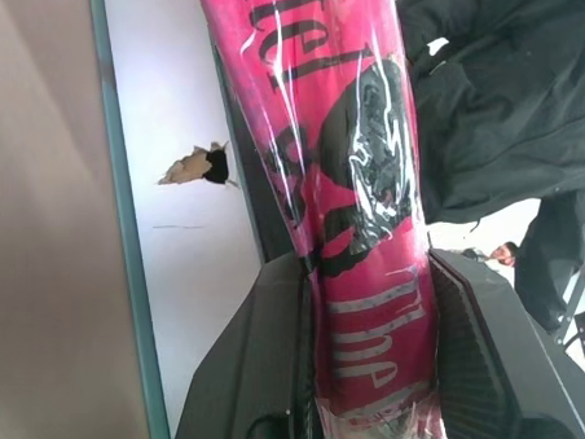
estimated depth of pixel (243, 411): 6.2 cm
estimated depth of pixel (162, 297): 13.9 cm
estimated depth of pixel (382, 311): 7.6 cm
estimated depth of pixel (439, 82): 82.3 cm
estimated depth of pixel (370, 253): 7.3 cm
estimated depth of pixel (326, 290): 7.7 cm
